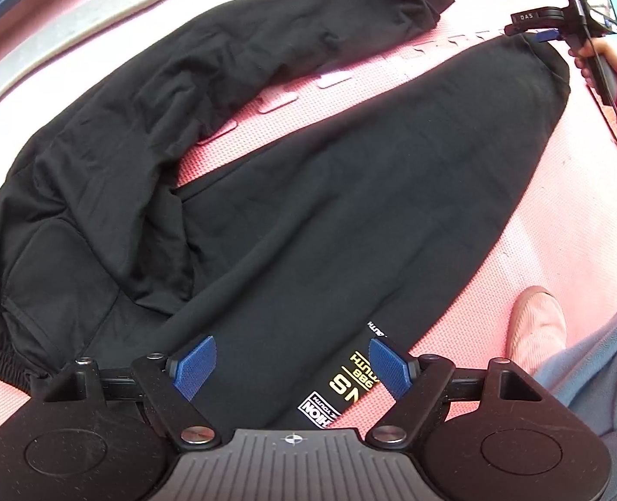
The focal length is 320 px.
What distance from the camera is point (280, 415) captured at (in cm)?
26.4

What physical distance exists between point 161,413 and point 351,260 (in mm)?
252

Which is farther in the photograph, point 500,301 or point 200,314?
point 500,301

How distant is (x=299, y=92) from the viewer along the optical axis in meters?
0.337

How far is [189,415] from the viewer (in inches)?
2.60

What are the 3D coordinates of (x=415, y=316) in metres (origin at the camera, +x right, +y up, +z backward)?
(0.105, -0.063, -0.306)

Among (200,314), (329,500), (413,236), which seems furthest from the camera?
(413,236)

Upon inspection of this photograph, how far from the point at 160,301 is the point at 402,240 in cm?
23.2

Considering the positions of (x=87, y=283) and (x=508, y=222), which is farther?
(x=508, y=222)

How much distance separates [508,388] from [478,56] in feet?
1.608

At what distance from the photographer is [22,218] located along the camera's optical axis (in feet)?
0.775

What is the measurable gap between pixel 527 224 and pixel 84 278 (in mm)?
507

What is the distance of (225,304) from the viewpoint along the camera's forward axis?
26.1 cm

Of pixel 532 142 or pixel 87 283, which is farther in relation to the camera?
pixel 532 142

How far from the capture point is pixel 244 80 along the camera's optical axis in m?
0.300

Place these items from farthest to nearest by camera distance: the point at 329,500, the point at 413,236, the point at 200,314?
the point at 413,236, the point at 200,314, the point at 329,500

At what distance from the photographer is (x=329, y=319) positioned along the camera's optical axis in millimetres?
286

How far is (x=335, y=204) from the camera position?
0.313 meters

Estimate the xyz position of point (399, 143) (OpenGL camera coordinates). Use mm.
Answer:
(99, 116, -336)

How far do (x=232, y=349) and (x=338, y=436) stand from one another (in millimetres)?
211

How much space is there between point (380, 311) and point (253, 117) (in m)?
0.235

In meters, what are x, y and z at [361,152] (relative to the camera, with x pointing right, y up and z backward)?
(0.055, 0.101, -0.328)

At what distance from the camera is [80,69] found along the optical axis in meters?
0.292
